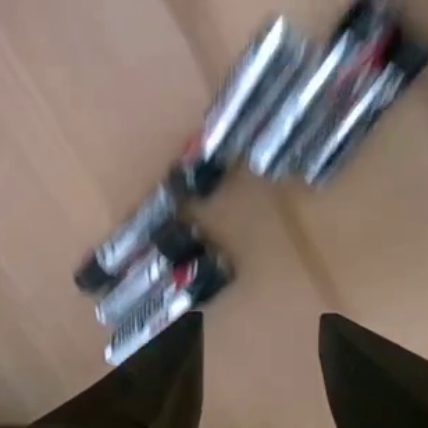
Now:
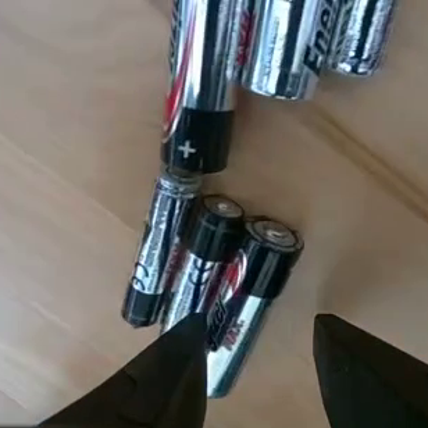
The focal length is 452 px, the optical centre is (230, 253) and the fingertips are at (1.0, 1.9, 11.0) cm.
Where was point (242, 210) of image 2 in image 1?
[206, 235]
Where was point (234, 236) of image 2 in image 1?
[193, 250]
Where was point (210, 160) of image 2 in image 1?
[202, 190]
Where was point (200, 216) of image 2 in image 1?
[175, 225]
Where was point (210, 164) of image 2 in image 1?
[201, 193]
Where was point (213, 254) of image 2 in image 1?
[172, 255]
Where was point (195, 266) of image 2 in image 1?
[157, 259]
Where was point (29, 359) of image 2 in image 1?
out of view
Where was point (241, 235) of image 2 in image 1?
[199, 252]
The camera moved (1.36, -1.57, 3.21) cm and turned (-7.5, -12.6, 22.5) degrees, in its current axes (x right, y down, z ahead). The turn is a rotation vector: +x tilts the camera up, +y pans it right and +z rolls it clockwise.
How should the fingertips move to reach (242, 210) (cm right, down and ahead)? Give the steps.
Same point in image 1: (206, 235)
Lens distortion: small
Corrected for the turn = (206, 235) rotated by (7.5, 12.6, -22.5) degrees = (287, 167)
Shift in x = 287 − 242 = 45 px
Pixels from centre = 287 − 230 = 57 px
Depth = (focal length × move right − pixels from centre × move ahead) ÷ shift = (452 × 1.36 − 57 × 3.21) ÷ 45 = (614.72 − 182.97) ÷ 45 = 431.75 ÷ 45 = 9.6 cm
Right of the camera = (x − centre x) × depth ÷ focal length = (242 − 230) × 9.6 ÷ 452 = 0.3 cm
Down from the camera = (y − centre y) × depth ÷ focal length = (210 − 253) × 9.6 ÷ 452 = -0.9 cm
From the fingertips = (right, down, depth) − fingertips = (0.3, -0.9, 9.6) − (1.0, 1.9, 11.0) = (-0.7, -2.8, -1.4) cm
Between the fingers? no
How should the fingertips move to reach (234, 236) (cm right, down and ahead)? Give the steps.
Same point in image 1: (193, 250)
Lens distortion: small
Corrected for the turn = (193, 250) rotated by (7.5, 12.6, -22.5) degrees = (281, 187)
Shift in y = 187 − 236 = -49 px
Pixels from centre = 187 − 253 = -66 px
Depth = (focal length × move down − pixels from centre × move ahead) ÷ shift = (452 × (-1.57) − (-66) × 3.21) ÷ (-49) = (-709.64 − (-211.86)) ÷ (-49) = -497.78 ÷ (-49) = 10.2 cm
Right of the camera = (x − centre x) × depth ÷ focal length = (234 − 230) × 10.2 ÷ 452 = 0.1 cm
Down from the camera = (y − centre y) × depth ÷ focal length = (236 − 253) × 10.2 ÷ 452 = -0.4 cm
From the fingertips = (right, down, depth) − fingertips = (0.1, -0.4, 10.2) − (1.0, 1.9, 11.0) = (-0.9, -2.3, -0.8) cm
Between the fingers? no
